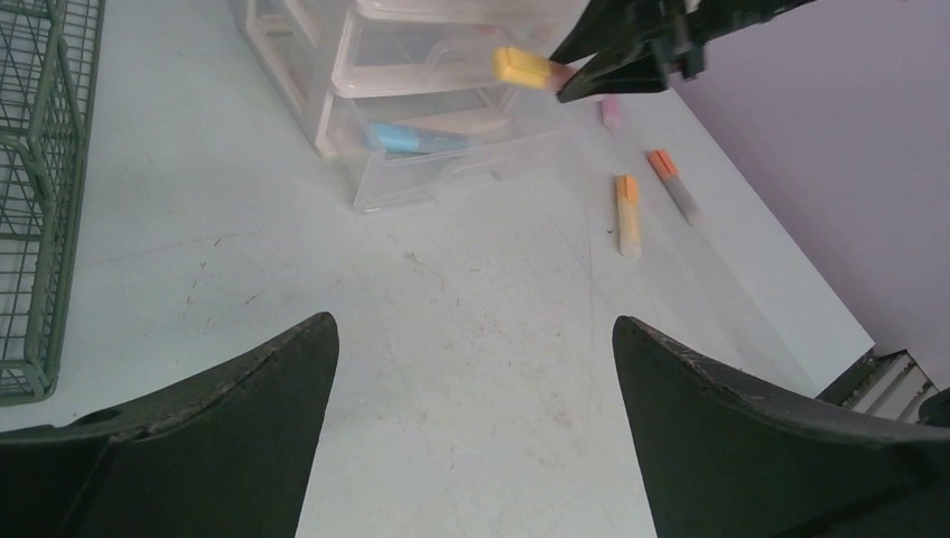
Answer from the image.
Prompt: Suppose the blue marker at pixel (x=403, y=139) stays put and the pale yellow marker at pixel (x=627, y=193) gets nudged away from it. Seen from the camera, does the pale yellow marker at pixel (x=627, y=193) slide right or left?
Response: right

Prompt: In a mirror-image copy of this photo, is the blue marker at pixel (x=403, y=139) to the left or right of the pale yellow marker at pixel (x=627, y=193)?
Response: right

